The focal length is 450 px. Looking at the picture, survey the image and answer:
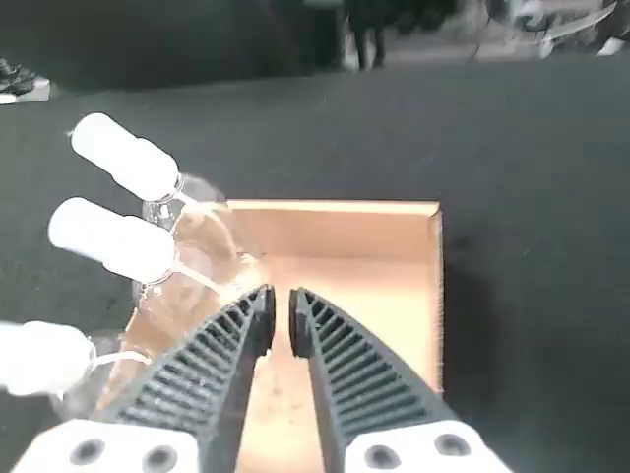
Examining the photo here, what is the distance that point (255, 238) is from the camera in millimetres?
267

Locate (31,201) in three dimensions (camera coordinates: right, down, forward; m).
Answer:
(-0.232, -0.025, 0.374)

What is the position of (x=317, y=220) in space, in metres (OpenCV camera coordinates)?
(0.005, -0.006, 0.241)

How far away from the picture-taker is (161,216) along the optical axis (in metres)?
0.194

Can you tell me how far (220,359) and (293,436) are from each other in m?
0.149

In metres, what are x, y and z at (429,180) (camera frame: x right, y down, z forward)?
(0.077, -0.032, 0.284)

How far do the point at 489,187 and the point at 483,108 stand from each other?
6.5cm

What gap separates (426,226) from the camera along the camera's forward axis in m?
0.228

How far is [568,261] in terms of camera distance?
23.6cm

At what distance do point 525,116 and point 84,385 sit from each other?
0.943 ft

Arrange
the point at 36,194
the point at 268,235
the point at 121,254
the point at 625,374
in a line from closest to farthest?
1. the point at 121,254
2. the point at 625,374
3. the point at 268,235
4. the point at 36,194

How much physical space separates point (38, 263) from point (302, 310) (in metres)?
0.296

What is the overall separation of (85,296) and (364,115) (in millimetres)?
235

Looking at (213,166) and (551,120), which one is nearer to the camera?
(551,120)

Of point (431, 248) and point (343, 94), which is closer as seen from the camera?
point (431, 248)

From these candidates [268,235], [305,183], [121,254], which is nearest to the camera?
[121,254]

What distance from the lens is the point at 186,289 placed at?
195 mm

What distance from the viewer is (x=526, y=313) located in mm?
229

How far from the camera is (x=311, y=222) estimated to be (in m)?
0.244

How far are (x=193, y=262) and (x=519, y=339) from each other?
163 millimetres

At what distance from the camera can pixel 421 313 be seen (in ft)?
0.788

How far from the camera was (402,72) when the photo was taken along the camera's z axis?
0.340 m
